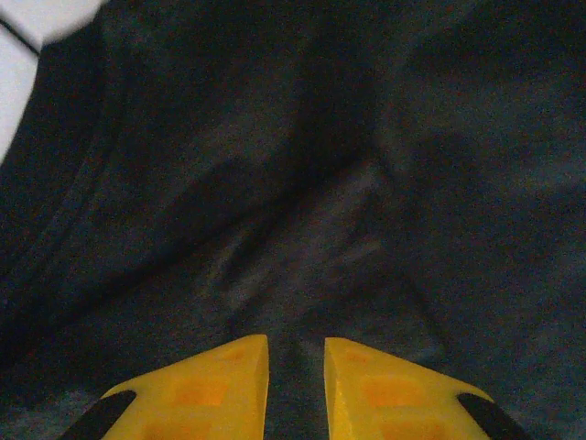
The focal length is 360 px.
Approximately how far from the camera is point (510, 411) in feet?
0.52

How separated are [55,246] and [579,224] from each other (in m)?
0.20

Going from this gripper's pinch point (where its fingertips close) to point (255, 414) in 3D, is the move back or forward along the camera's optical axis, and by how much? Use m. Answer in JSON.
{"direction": "back", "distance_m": 0.024}

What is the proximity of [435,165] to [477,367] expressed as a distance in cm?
8.8

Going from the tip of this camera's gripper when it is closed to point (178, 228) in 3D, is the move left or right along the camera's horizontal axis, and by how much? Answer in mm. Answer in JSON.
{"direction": "left", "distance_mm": 41}

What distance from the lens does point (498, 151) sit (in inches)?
5.40

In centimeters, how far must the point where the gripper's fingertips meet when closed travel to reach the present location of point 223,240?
5.2

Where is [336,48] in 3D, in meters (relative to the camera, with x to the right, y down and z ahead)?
(0.016, -0.060, 0.124)

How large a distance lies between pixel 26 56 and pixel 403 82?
12.4 cm

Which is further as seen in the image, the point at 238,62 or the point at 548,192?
the point at 548,192

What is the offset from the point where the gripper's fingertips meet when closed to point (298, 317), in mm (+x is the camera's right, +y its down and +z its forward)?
(1, 2, 44)

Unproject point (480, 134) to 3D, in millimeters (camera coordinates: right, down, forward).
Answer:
(71, -33, 135)

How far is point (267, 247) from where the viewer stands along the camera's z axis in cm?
13.3

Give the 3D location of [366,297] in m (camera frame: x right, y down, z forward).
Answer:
(0.029, 0.029, 0.140)

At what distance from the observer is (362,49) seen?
0.409 ft

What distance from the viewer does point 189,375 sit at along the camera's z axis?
0.07 m

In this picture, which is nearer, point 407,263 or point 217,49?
point 217,49

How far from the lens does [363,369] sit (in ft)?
0.24

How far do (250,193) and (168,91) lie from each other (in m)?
0.04

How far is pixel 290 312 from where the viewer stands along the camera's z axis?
0.448 ft

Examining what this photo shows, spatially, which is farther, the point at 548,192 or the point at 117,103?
the point at 548,192

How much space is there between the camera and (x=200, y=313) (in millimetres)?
131

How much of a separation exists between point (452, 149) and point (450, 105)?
1.6 cm

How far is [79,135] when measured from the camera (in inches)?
4.65

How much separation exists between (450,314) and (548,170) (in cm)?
6.9
